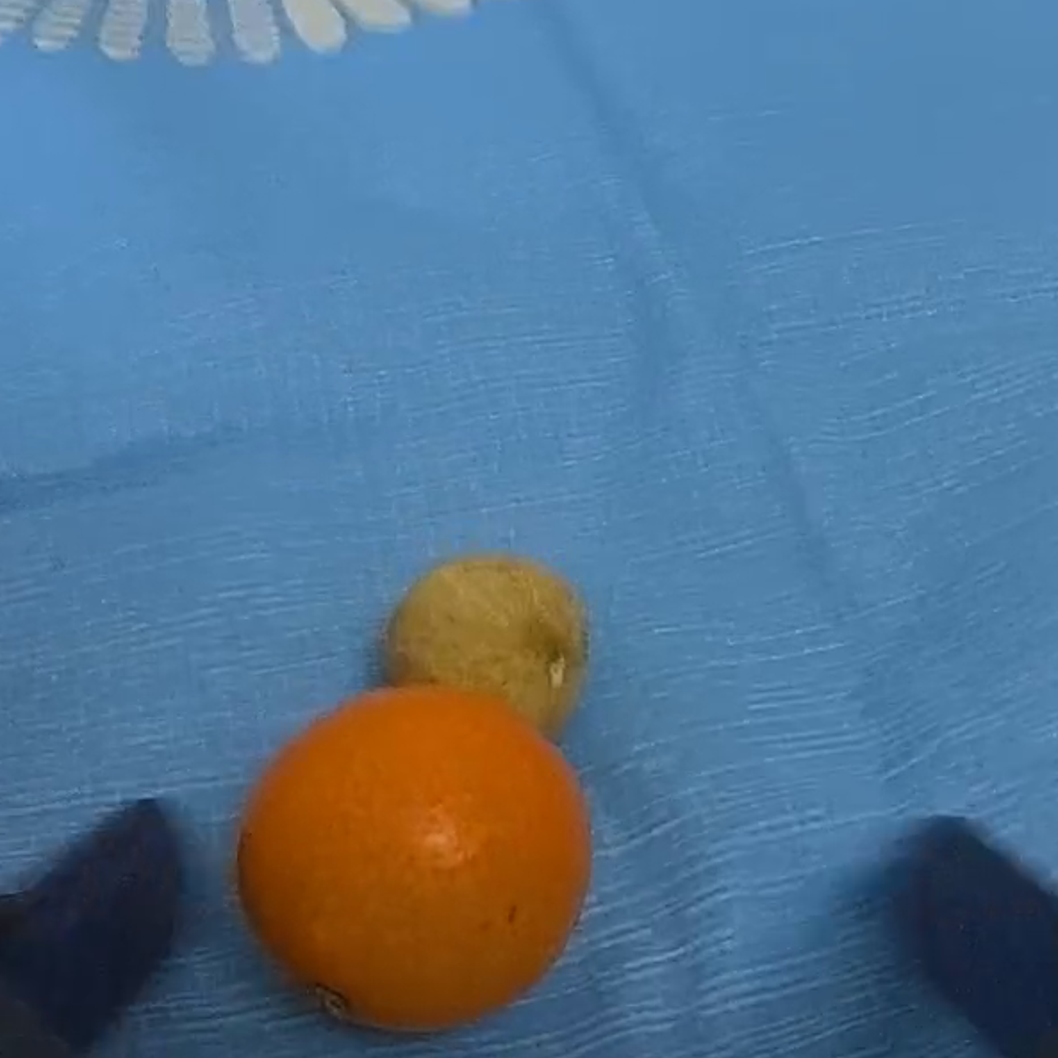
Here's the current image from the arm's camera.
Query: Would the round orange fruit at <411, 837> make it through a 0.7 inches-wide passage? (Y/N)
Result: N.
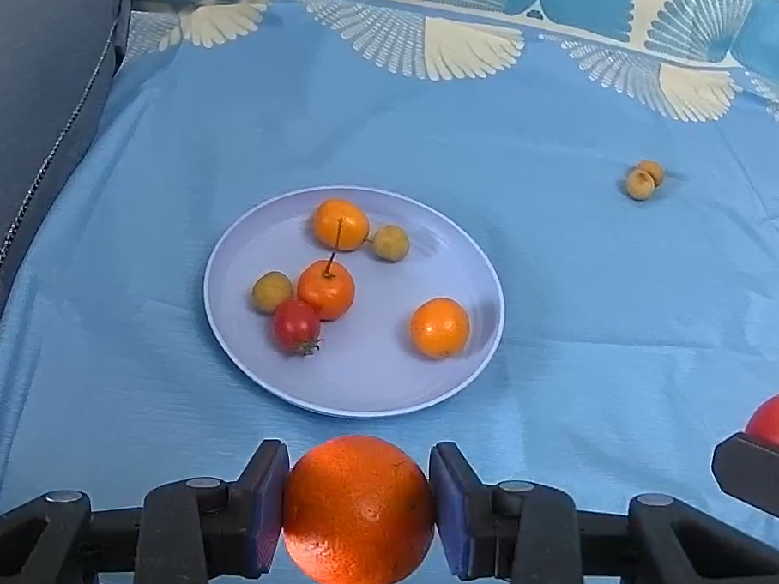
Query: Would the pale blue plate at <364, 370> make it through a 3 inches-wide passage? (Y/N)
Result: N.
